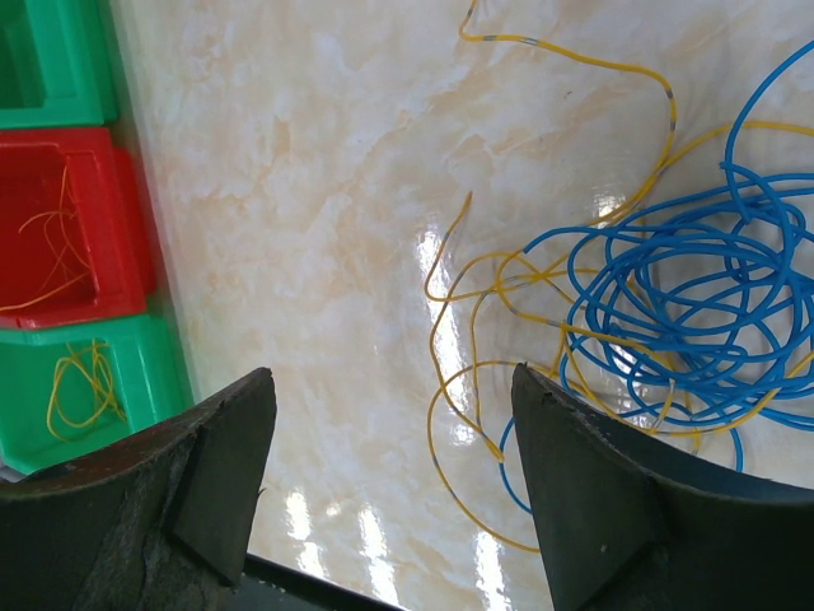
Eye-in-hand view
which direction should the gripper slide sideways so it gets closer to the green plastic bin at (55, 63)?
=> Left.
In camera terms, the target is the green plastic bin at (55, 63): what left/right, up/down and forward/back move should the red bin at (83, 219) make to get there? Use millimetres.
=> 5 millimetres to the left, 91 millimetres up, 18 millimetres back.
